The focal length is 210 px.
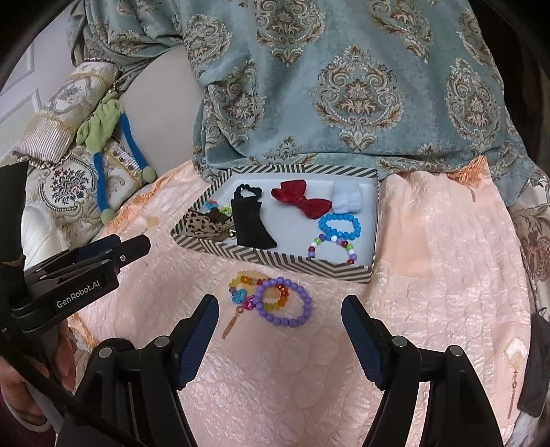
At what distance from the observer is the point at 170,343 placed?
0.069 metres

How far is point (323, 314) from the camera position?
0.733 ft

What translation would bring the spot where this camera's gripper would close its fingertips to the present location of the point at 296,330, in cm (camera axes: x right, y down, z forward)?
(2.0, 5.7, 8.6)

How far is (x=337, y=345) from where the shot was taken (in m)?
0.191

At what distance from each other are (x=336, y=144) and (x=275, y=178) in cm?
15.9

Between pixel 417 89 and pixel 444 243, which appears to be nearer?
pixel 444 243

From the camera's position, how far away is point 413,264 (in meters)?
0.236

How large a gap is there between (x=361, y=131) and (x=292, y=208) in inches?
9.73

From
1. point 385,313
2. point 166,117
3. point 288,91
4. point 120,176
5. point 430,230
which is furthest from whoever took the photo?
point 120,176

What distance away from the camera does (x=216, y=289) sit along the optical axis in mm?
282

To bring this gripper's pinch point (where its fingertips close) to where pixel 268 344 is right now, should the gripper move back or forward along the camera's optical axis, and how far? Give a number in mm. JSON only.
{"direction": "forward", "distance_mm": 81}

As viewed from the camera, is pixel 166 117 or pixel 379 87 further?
pixel 166 117

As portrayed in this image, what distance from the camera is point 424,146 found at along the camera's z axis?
340 millimetres

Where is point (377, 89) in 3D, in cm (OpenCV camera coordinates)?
(21.8, -33.5, 32.8)

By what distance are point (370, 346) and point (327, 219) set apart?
0.270 metres

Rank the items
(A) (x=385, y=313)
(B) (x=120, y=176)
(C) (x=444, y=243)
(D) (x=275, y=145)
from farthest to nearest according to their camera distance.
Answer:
(B) (x=120, y=176) > (D) (x=275, y=145) > (C) (x=444, y=243) > (A) (x=385, y=313)

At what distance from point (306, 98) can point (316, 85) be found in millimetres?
43

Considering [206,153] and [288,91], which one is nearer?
[288,91]

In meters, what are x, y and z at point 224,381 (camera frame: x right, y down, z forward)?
(-0.055, 0.145, 0.186)

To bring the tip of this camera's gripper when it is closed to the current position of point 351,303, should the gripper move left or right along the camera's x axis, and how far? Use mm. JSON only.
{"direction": "right", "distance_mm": 36}

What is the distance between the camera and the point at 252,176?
0.466 metres

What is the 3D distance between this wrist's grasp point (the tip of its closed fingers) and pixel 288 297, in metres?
0.123

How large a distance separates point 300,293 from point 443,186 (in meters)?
0.337

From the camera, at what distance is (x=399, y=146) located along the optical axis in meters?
0.369

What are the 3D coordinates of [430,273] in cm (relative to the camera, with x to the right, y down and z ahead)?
(19.8, 3.7, 22.0)

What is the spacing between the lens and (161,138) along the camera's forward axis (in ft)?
2.165

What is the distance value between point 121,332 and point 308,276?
0.314 metres
